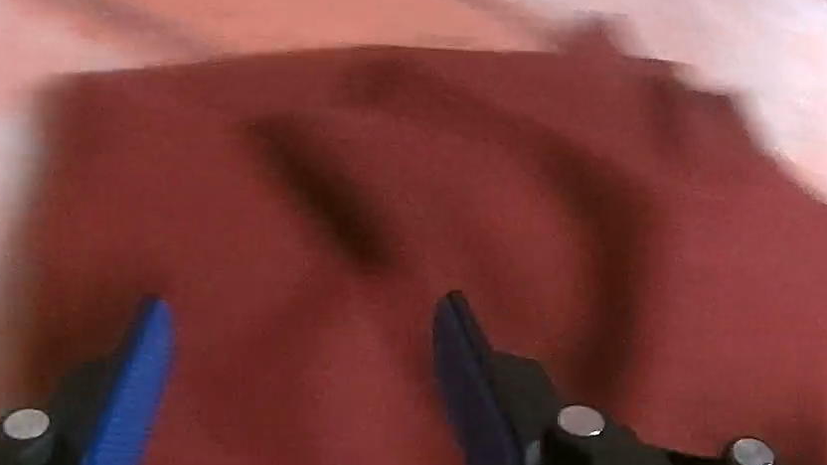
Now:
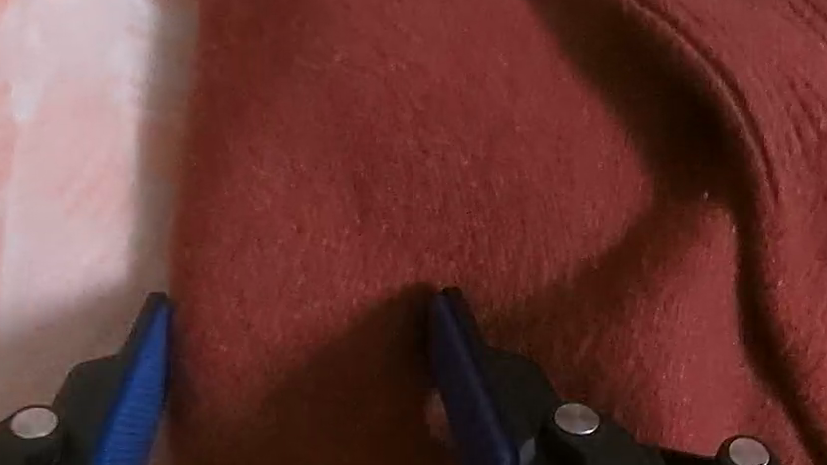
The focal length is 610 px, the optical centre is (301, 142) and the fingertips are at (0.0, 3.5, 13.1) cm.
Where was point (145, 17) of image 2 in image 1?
[21, 161]
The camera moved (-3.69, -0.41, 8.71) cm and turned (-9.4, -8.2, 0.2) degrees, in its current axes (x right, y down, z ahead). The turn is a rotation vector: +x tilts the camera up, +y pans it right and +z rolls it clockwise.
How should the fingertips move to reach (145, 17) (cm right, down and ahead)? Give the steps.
In image 1: (21, 161)
Lens distortion: too large to triangulate
Estimated depth ≈ 14.5 cm
Right of the camera ≈ -3.9 cm
Down from the camera ≈ -3.1 cm
From the fingertips = (right, down, depth) - fingertips = (-3.9, -3.1, 14.5) - (0.0, 3.5, 13.1) = (-3.9, -6.6, 1.4) cm
Between the fingers? no
